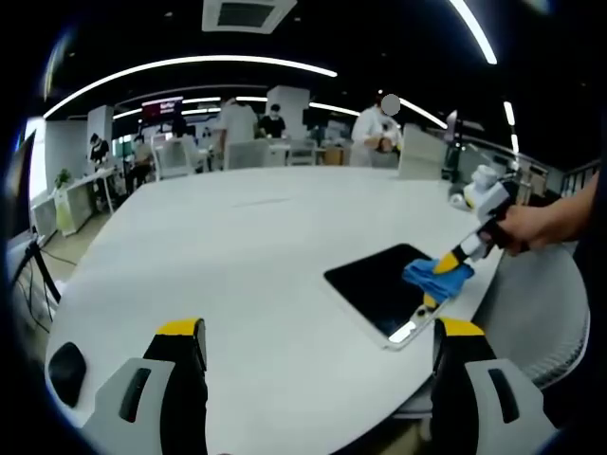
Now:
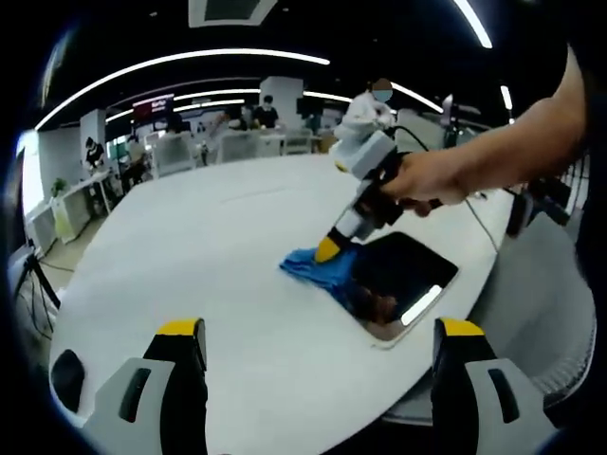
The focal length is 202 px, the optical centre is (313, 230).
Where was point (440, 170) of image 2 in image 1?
moved
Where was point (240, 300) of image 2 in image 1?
[251, 302]
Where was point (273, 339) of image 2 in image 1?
[285, 340]
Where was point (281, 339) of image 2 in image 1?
[292, 340]
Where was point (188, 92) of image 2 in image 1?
[195, 96]
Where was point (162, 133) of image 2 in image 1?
[169, 135]
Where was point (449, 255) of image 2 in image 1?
hidden
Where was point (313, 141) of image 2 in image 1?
[318, 153]
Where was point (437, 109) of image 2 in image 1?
[441, 125]
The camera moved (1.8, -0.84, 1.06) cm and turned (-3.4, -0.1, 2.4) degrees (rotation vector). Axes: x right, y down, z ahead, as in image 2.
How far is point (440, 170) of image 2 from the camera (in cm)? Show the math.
Same point in image 1: it moved, so can't triangulate
Depth by eye ≈ 16.7 cm
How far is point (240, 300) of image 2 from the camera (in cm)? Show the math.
Same point in image 1: (251, 302)
Lens distortion: too large to triangulate
Depth by eye ≈ 24.2 cm
